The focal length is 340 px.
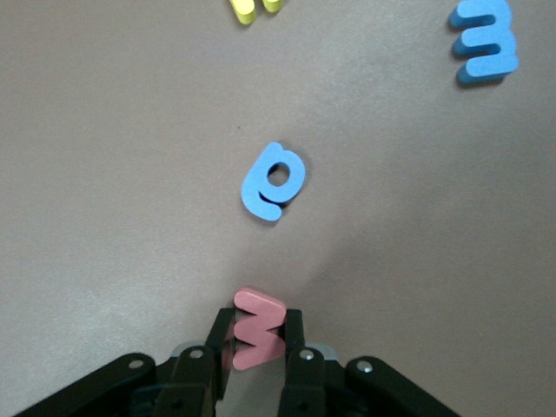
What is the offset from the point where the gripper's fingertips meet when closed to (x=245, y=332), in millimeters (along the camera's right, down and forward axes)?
(-5, -9, -16)

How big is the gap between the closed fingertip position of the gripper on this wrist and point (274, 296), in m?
0.024

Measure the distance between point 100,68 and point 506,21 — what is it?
192 millimetres

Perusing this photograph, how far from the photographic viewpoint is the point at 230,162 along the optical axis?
0.527 ft

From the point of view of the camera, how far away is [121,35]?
163mm

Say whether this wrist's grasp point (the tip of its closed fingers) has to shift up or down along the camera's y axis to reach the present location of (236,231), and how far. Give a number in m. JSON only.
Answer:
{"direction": "up", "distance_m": 0.053}

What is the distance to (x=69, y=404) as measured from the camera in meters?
0.090

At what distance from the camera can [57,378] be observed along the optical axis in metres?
0.159

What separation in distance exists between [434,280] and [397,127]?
2.93 inches

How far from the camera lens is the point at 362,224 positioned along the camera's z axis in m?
0.159

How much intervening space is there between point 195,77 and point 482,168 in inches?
5.67

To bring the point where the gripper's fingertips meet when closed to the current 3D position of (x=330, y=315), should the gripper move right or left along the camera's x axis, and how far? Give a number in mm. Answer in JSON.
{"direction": "right", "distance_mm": 34}

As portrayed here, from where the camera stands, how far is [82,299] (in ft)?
0.524

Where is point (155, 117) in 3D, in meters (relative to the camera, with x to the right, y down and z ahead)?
(-0.060, -0.045, 0.161)

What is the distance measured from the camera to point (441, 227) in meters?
0.158

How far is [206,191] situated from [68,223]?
6.9cm

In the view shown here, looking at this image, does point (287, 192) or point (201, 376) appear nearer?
point (201, 376)

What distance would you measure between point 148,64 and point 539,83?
187 millimetres

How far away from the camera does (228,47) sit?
16.2 cm

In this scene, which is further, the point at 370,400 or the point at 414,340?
the point at 414,340

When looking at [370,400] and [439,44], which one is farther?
[439,44]

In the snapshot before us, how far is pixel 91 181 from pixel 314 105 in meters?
0.113

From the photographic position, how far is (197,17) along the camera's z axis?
16.2 cm

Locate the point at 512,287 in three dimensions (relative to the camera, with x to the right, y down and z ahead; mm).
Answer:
(109, 35, 157)

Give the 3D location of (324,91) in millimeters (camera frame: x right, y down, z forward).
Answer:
(21, -58, 161)
